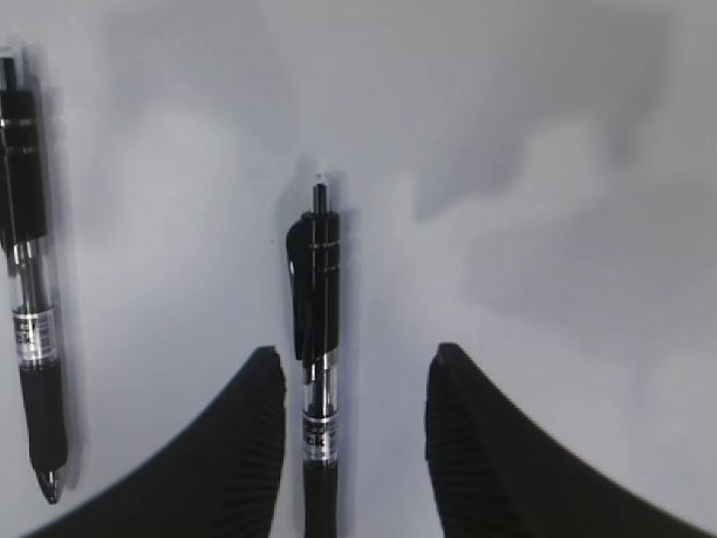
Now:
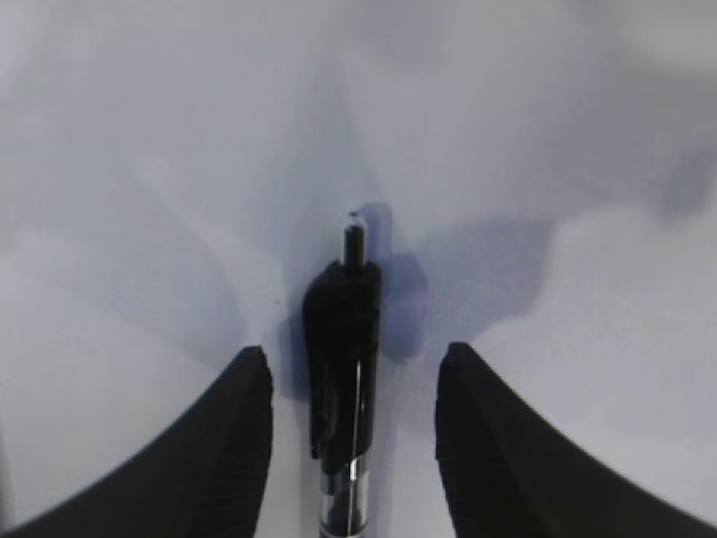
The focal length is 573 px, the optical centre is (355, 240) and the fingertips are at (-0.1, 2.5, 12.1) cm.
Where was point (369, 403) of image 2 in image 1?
[335, 312]
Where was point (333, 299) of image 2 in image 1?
[306, 233]
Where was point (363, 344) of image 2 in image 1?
[329, 266]
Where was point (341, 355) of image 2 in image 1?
[313, 274]
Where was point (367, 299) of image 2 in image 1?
[330, 235]
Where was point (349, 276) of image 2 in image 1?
[317, 217]
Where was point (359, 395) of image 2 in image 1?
[327, 304]
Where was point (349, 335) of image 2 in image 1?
[319, 260]
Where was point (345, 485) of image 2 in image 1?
[319, 375]
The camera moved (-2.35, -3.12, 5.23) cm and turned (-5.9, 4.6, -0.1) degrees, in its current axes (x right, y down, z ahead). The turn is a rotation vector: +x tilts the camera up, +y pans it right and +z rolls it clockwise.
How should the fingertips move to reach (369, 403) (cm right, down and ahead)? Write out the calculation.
In image 1: (335, 312)
Lens distortion: small
Corrected for the turn = (335, 312) rotated by (5.9, -4.6, 0.1) degrees = (289, 253)
Disparity in y = 253 - 403 = -150 px
Pixels from centre = 253 - 240 = 13 px
Depth = (focal length * move down - pixels from centre * move ahead) / disparity = (573 * (-3.12) - 13 * 5.23) / (-150) = (-1787.76 - 67.99) / (-150) = -1855.75 / (-150) = 12.4 cm
Right of the camera = (x - centre x) * depth / focal length = (369 - 355) * 12.4 / 573 = 0.3 cm
Down from the camera = (y - centre y) * depth / focal length = (403 - 240) * 12.4 / 573 = 3.5 cm
Offset = (right, down, depth) - fingertips = (0.3, 3.5, 12.4) - (-0.1, 2.5, 12.1) = (0.4, 1.0, 0.3) cm
Would closing now pinch that exact spot? yes
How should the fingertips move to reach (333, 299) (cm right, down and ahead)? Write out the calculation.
In image 1: (306, 233)
Lens distortion: small
Corrected for the turn = (306, 233) rotated by (5.9, -4.6, 0.1) degrees = (259, 173)
Disparity in y = 173 - 299 = -126 px
Pixels from centre = 173 - 240 = -67 px
Depth = (focal length * move down - pixels from centre * move ahead) / disparity = (573 * (-3.12) - (-67) * 5.23) / (-126) = (-1787.76 - (-350.41)) / (-126) = -1437.35 / (-126) = 11.4 cm
Right of the camera = (x - centre x) * depth / focal length = (333 - 355) * 11.4 / 573 = -0.4 cm
Down from the camera = (y - centre y) * depth / focal length = (299 - 240) * 11.4 / 573 = 1.2 cm
Offset = (right, down, depth) - fingertips = (-0.4, 1.2, 11.4) - (-0.1, 2.5, 12.1) = (-0.3, -1.3, -0.7) cm
Would closing now pinch that exact spot? maybe
